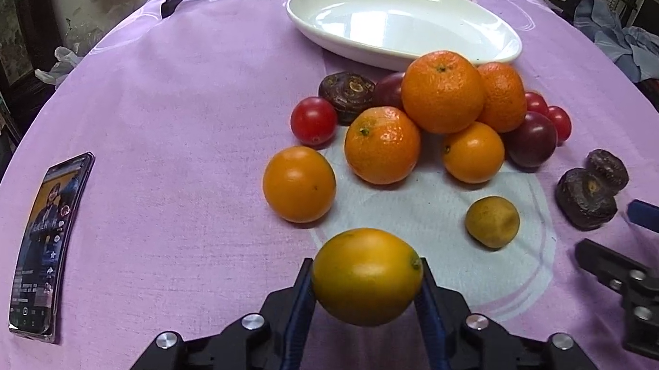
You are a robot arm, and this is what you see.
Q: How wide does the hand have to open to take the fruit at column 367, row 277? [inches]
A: About 1.5 inches, judging by the image.
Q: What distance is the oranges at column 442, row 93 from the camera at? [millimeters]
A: I'd estimate 131 millimeters.
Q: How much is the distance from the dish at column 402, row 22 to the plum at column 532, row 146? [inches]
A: Estimated: 8.9 inches.
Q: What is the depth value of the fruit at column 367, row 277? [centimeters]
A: I'd say 9.2 centimeters.
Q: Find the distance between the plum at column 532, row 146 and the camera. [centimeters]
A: About 16.6 centimeters.
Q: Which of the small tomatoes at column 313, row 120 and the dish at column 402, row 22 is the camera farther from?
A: My answer is the dish.
